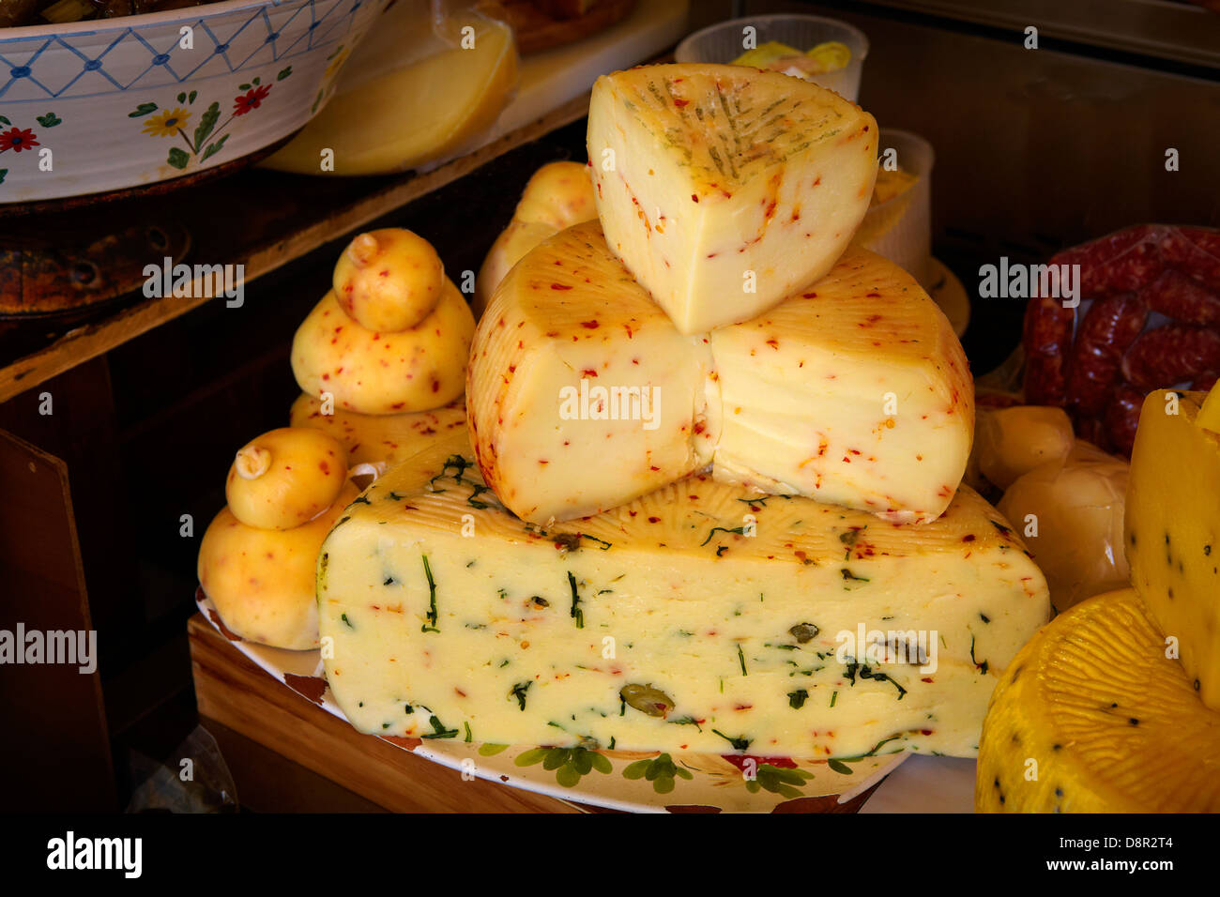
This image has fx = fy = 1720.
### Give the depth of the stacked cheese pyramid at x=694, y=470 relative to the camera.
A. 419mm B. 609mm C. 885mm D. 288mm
B.

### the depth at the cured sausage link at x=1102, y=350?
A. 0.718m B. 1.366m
A.

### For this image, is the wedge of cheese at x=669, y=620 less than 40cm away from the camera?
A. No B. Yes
A.

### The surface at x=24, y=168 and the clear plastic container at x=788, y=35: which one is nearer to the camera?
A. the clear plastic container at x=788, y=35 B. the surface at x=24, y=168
B.

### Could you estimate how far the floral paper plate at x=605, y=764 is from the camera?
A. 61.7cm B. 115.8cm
A.

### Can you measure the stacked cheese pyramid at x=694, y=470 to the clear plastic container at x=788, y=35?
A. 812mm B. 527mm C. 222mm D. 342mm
D.

